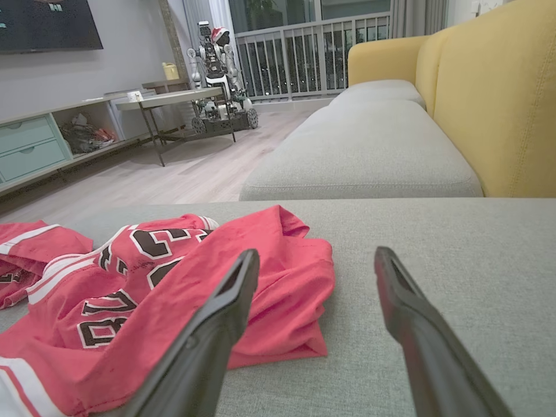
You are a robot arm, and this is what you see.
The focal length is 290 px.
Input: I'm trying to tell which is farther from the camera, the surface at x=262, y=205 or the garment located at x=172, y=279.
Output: the surface at x=262, y=205
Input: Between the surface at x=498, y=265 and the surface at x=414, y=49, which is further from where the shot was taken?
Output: the surface at x=414, y=49
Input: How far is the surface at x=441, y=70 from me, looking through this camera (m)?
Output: around 1.288 m
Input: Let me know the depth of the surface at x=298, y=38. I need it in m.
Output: around 3.835 m
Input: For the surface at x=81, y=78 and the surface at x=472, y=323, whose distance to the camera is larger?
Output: the surface at x=81, y=78
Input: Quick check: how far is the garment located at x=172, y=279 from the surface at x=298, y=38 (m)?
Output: around 4.254 m
